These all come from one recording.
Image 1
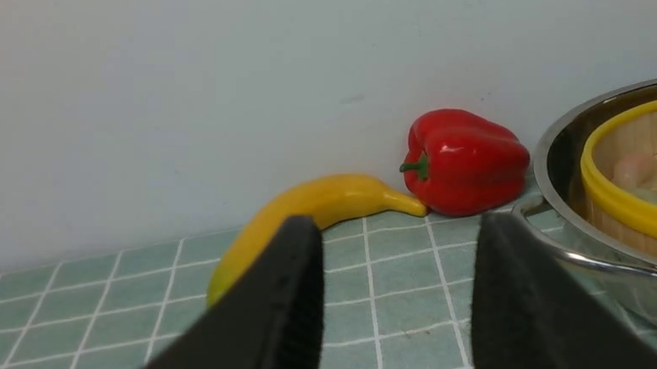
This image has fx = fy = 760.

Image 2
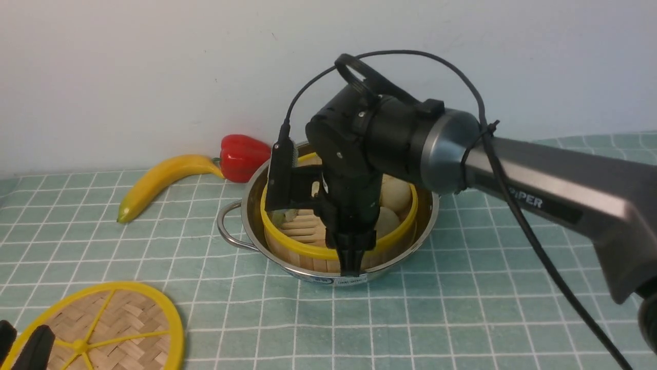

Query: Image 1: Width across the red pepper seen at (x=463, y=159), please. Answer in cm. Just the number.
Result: 9.3
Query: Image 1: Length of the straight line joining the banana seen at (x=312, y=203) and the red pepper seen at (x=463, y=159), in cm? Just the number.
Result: 12.8
